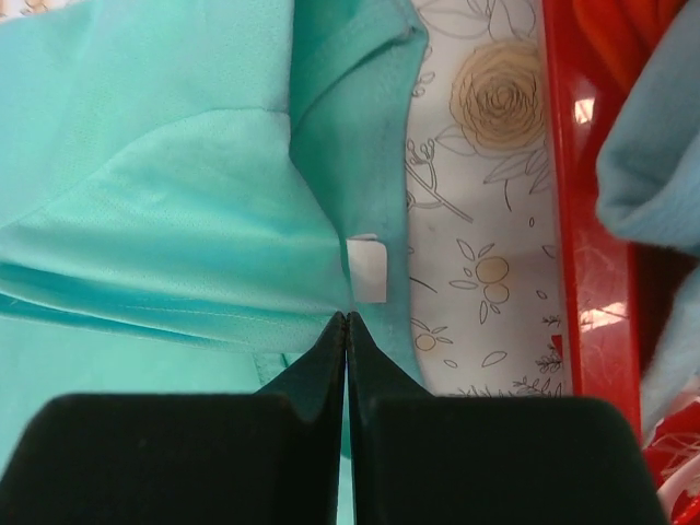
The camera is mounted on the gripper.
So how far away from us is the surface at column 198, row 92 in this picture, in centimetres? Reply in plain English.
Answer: The estimated depth of the surface at column 198, row 92 from the camera is 16.5 centimetres.
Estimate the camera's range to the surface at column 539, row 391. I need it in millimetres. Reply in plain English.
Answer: The surface at column 539, row 391 appears at a camera distance of 181 millimetres.
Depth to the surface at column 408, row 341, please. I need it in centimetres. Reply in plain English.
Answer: In this image, the depth of the surface at column 408, row 341 is roughly 18.7 centimetres.
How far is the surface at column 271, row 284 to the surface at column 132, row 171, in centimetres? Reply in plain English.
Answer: The distance from the surface at column 271, row 284 to the surface at column 132, row 171 is 7.3 centimetres.
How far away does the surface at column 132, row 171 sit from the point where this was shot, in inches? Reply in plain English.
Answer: Looking through the camera, the surface at column 132, row 171 is about 6.8 inches away.
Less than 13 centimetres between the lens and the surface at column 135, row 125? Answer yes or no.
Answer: No.
